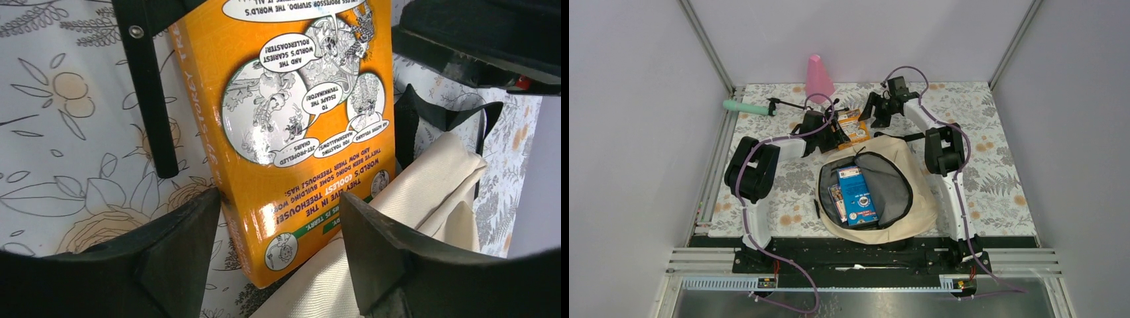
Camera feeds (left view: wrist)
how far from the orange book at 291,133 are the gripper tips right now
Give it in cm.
3.5 centimeters

